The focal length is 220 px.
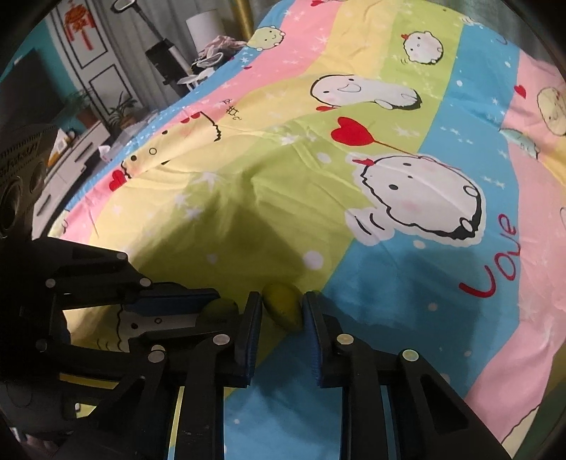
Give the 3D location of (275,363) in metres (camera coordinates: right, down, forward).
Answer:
(-0.003, 0.069, 0.112)

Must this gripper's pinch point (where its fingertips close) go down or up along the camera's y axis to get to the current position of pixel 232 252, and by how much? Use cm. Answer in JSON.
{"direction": "up", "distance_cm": 3.0}

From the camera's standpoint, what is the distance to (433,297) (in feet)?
0.30

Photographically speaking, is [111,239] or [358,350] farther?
[111,239]

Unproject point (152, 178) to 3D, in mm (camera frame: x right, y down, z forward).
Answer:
(-131, -66, 189)

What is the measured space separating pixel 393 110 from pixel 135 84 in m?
2.32

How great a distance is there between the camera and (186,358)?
70mm

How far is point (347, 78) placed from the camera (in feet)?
0.89

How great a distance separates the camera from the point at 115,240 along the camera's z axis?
0.550 ft

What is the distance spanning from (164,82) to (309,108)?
1204 mm

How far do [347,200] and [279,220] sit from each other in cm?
4.3

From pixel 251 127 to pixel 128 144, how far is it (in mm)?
236

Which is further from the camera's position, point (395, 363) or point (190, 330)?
point (190, 330)

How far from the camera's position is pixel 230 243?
0.464 ft

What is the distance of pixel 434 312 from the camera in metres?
0.09

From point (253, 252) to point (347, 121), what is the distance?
16.0 cm

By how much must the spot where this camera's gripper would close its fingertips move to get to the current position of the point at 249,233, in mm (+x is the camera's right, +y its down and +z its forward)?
(-21, -42, 11)

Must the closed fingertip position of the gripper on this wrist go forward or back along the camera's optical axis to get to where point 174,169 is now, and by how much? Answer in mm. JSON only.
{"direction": "forward", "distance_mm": 54}

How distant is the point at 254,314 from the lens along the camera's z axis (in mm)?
97

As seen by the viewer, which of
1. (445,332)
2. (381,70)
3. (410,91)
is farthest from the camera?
(381,70)

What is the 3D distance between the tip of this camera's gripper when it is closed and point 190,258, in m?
0.07

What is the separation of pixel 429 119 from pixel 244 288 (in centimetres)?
28.0

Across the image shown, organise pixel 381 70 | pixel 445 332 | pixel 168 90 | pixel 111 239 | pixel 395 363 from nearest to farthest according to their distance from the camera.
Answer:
pixel 395 363, pixel 445 332, pixel 111 239, pixel 381 70, pixel 168 90

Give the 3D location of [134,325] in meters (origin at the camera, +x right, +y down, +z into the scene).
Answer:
(-0.097, 0.055, 0.113)

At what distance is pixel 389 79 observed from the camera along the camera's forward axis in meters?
0.27

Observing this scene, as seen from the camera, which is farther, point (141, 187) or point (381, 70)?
point (381, 70)

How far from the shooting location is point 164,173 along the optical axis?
0.606 ft
